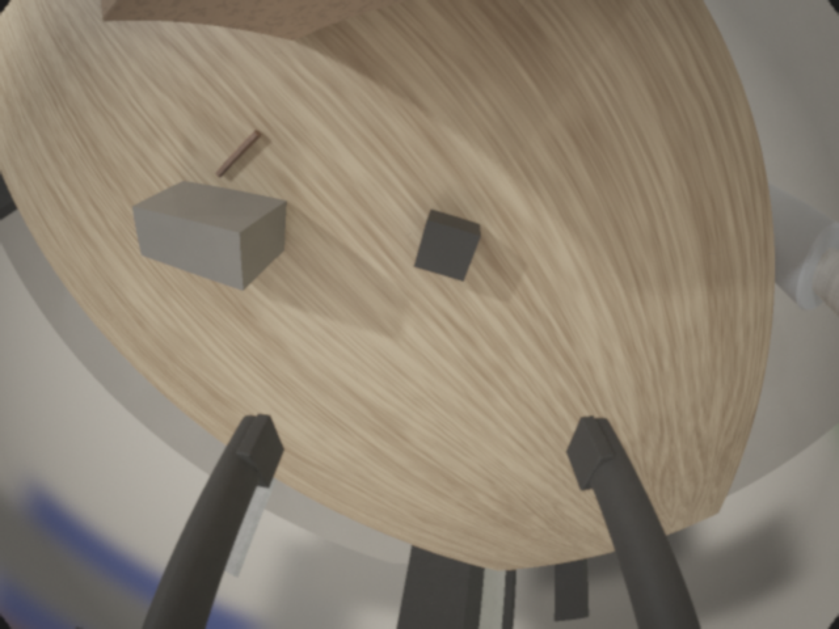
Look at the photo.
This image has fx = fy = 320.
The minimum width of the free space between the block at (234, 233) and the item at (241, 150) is 0.8 cm.
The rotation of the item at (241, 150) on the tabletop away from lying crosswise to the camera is 30°.
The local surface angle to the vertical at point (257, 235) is 0°.
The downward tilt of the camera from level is 52°.
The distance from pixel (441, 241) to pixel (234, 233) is 11.2 cm.
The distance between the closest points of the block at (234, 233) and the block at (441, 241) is 9.2 cm.
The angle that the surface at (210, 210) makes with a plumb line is 0°.
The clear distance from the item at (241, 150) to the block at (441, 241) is 11.6 cm.
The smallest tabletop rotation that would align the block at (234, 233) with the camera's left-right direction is 15°.
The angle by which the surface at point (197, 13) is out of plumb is 0°.
